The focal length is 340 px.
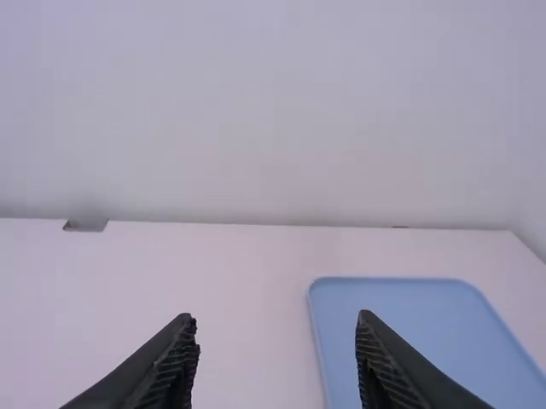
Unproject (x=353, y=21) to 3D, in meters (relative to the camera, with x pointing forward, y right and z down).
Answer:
(0.463, 0.111, -0.261)

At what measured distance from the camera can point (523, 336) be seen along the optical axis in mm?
459

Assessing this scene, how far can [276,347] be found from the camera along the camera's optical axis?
16.23 inches

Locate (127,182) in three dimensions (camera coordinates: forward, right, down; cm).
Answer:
(57.1, -25.1, -4.4)

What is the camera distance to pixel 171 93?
0.497m

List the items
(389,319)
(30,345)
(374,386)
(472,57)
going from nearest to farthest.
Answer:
(374,386) < (30,345) < (389,319) < (472,57)

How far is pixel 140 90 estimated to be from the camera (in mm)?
491

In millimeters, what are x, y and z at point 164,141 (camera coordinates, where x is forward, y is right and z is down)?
(537, -177, -107)

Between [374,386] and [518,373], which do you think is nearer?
[374,386]

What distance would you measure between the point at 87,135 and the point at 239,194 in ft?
0.853

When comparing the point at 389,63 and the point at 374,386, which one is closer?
the point at 374,386

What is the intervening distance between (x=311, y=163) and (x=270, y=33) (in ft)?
0.697

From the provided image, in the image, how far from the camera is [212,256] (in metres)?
0.532

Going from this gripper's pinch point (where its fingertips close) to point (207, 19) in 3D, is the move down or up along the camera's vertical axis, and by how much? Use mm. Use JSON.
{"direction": "up", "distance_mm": 291}

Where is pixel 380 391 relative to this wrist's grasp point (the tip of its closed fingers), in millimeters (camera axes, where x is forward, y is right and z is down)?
(-15, 25, 9)

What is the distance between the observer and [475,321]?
18.48 inches

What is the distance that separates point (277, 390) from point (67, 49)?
51.7cm

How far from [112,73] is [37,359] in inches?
14.92

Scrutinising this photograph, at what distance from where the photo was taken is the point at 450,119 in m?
0.551

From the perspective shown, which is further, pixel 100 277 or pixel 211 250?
pixel 211 250

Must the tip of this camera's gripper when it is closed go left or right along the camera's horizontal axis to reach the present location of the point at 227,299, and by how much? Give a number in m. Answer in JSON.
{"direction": "left", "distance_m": 0.065}

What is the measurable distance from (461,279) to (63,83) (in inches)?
26.46

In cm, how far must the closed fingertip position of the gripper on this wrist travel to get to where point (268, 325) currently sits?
36.1

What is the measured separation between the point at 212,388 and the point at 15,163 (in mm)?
477

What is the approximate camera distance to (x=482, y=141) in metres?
0.577

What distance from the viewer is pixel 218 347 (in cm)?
40.4

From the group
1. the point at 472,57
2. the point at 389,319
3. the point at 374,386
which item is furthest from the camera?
the point at 472,57
